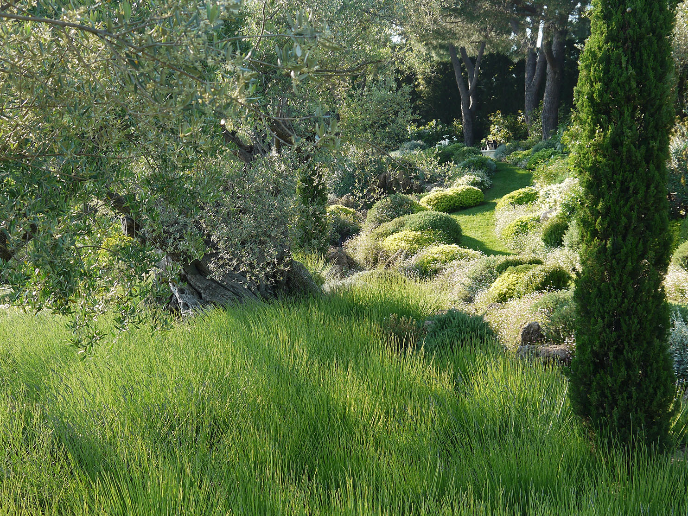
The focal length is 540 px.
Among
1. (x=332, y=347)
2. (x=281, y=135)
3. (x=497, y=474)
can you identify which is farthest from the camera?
(x=281, y=135)

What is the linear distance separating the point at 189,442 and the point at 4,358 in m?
3.99

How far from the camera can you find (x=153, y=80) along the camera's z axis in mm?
2445

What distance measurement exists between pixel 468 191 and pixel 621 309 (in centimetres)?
1451

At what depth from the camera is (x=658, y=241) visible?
160 inches

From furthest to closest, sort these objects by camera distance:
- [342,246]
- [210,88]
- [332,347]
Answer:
[342,246], [332,347], [210,88]

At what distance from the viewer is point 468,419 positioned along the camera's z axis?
417 centimetres

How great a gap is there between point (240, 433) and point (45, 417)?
5.66 feet

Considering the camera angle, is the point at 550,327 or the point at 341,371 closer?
the point at 341,371

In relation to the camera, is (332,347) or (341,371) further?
(332,347)

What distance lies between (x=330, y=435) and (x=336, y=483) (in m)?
0.45

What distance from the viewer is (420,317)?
7793mm

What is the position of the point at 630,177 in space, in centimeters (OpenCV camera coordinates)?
(213, -59, 405)

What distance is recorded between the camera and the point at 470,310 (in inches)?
350

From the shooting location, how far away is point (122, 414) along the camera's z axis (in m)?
4.02

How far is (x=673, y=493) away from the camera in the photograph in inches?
127

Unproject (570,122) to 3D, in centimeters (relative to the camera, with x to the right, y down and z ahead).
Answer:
(943, -566, 2274)

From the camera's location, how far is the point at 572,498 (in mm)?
2835

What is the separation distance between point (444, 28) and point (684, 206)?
1127 centimetres

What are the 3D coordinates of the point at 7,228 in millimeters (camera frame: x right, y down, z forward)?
(-1900, -167, 3059)

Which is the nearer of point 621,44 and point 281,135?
point 621,44

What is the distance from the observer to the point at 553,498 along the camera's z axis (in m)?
3.12

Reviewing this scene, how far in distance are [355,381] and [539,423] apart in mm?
1414
